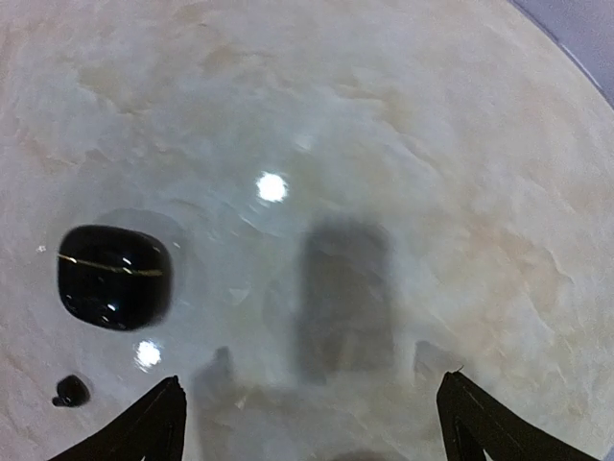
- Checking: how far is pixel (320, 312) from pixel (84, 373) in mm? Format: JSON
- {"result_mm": 134}
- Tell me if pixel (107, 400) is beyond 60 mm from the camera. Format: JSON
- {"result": true}
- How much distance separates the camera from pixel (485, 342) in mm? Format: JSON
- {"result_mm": 141}
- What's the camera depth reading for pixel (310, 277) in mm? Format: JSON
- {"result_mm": 139}
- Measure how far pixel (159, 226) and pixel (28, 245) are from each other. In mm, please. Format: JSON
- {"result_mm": 91}
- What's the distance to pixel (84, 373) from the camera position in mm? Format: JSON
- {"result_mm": 138}
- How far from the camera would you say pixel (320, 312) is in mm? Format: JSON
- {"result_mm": 140}
